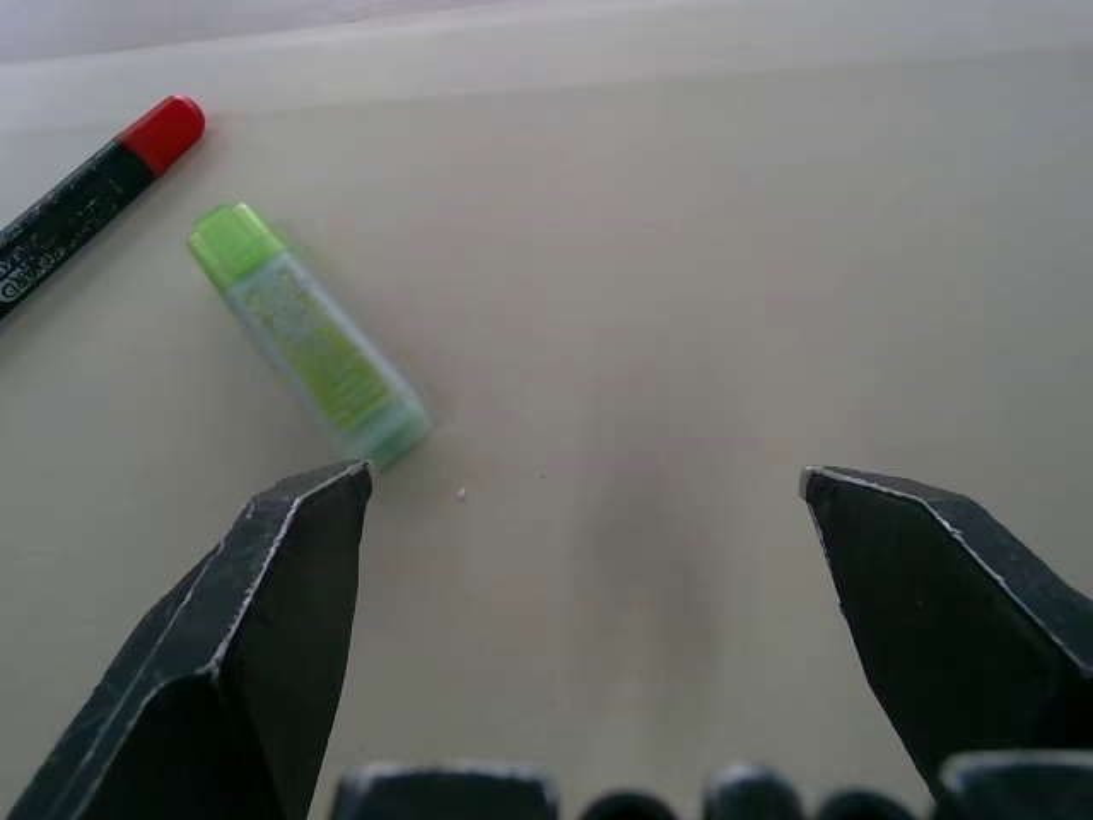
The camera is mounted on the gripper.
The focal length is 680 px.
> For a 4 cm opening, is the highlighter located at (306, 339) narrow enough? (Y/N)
Y
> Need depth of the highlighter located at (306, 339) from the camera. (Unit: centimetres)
18.5
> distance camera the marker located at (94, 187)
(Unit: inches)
9.8
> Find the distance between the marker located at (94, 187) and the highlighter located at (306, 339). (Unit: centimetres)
13.5
